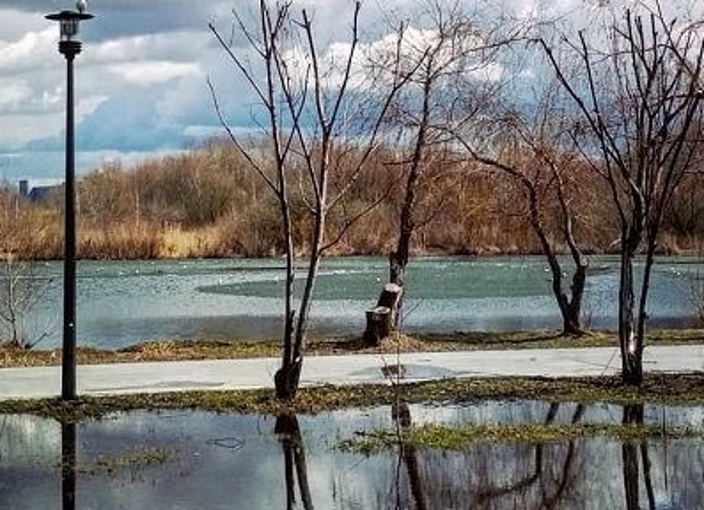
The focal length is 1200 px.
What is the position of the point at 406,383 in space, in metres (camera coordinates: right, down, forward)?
(0.58, 1.37, 12.82)

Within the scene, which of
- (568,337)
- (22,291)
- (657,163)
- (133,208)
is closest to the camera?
(657,163)

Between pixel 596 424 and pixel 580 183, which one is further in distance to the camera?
pixel 580 183

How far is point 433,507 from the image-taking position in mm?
7760

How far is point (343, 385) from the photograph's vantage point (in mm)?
12677

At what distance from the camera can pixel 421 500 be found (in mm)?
7957

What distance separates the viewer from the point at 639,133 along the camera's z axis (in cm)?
1265

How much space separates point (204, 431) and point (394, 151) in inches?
386

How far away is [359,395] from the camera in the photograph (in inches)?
476

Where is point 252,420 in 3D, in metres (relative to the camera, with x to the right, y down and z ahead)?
(-0.91, 1.52, 10.97)

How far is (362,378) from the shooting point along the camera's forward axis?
1330 cm

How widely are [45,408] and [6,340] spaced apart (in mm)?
7986

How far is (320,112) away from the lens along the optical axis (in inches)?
478

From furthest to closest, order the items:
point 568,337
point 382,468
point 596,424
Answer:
1. point 568,337
2. point 596,424
3. point 382,468

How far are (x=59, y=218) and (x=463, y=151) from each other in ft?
93.5

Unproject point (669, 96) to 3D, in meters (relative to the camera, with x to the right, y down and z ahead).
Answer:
(3.23, -1.62, 12.38)

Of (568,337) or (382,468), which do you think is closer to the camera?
(382,468)

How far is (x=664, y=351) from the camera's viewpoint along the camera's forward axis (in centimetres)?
1576

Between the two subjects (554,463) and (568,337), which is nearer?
(554,463)

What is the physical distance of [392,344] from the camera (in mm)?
16871

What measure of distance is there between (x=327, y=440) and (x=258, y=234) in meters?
40.9

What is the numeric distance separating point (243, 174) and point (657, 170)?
45690mm

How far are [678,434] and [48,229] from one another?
3421cm
